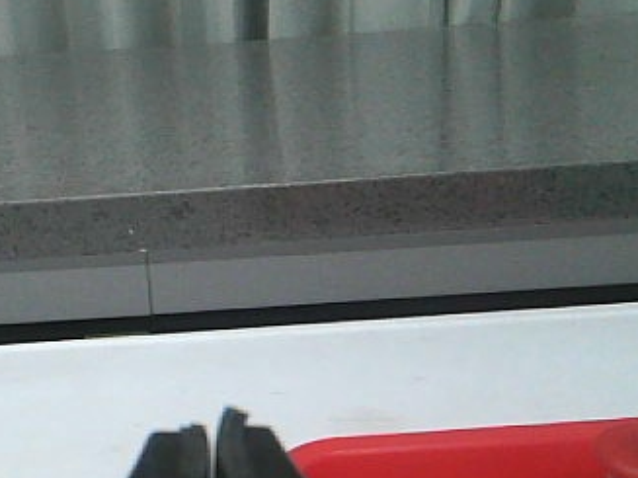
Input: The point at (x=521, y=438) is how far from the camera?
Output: ~44.6 centimeters
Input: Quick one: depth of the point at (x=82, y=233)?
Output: ~60.3 centimeters
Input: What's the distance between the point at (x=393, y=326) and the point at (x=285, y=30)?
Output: ~56.6 centimeters
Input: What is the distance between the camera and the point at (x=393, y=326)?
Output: ~63.3 centimeters
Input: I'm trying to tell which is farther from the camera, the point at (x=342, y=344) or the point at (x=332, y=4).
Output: the point at (x=332, y=4)
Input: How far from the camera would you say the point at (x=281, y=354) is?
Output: ~60.0 centimeters
